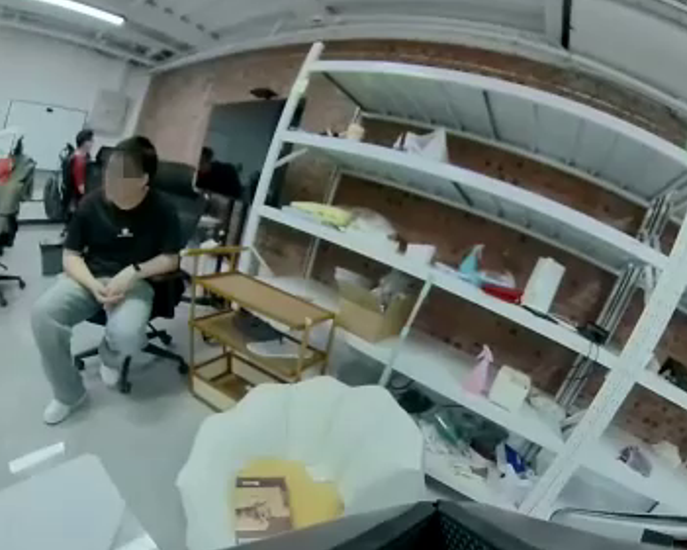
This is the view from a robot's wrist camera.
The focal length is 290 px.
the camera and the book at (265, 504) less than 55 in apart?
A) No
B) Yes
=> B
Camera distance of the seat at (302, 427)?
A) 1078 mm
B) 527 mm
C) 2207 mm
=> A
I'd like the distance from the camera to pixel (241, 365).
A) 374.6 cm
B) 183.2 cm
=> B
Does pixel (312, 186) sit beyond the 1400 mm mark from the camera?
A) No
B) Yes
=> B
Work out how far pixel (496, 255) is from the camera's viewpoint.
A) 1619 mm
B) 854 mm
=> A
